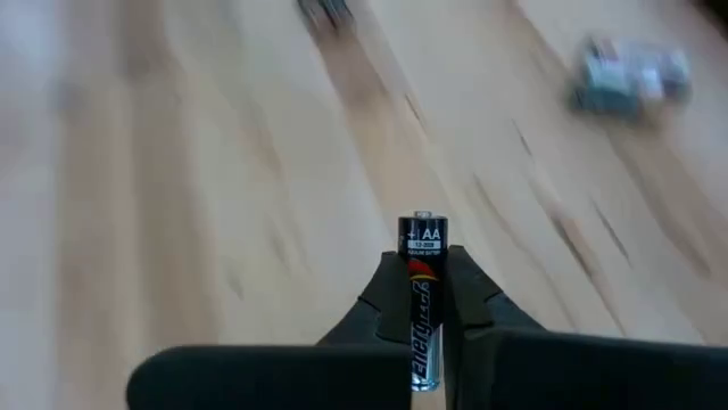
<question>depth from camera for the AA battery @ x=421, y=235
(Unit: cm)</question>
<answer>Relative to the camera, the AA battery @ x=421, y=235 sits at a depth of 10 centimetres.</answer>
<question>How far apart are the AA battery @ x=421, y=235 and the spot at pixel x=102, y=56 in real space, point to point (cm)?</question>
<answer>In the real scene, the AA battery @ x=421, y=235 and the spot at pixel x=102, y=56 are separated by 28 centimetres, point to point.</answer>
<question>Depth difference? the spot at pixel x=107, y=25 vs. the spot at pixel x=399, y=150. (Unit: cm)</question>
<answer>The depth offset of the spot at pixel x=107, y=25 relative to the spot at pixel x=399, y=150 is 7 centimetres.</answer>
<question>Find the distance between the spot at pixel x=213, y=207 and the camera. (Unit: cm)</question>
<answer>The z-distance from the camera to the spot at pixel x=213, y=207 is 20 centimetres.</answer>
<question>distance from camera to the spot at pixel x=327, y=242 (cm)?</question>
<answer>The camera depth at the spot at pixel x=327, y=242 is 19 centimetres.</answer>
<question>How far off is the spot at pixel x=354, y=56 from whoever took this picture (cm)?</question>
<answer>From where the picture was taken, the spot at pixel x=354, y=56 is about 23 centimetres away.</answer>
